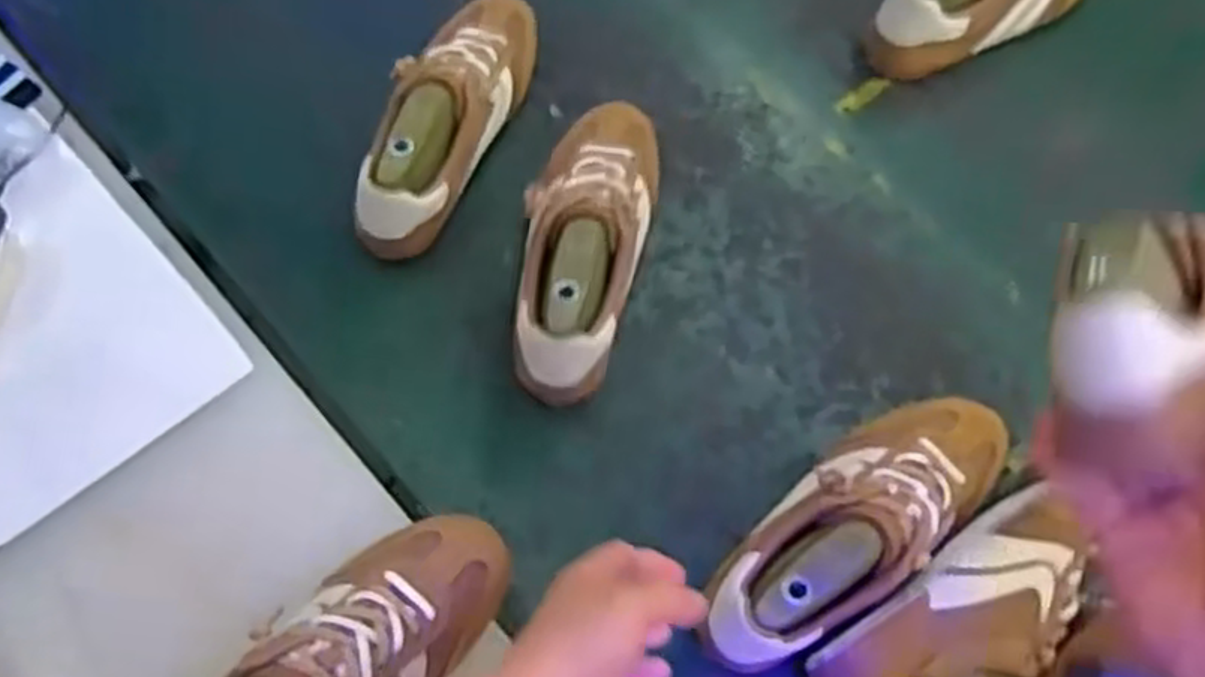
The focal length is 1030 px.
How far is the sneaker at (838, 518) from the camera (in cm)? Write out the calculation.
Edge pixels: (722, 665), (983, 404)
Real size across the view ≈ 21.7 cm
Size in the image = √((983 - 722)² + (665 - 404)²) = 369 px
Distance = focal length × real size / size in the image = 1030 × 21.7 / 369 = 60.6 cm
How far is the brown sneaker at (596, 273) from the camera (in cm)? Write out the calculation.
Edge pixels: (619, 102), (535, 398)
Real size across the view ≈ 20.5 cm
Size in the image = √((619 - 535)² + (398 - 102)²) = 308 px
Distance = focal length × real size / size in the image = 1030 × 20.5 / 308 = 68.6 cm
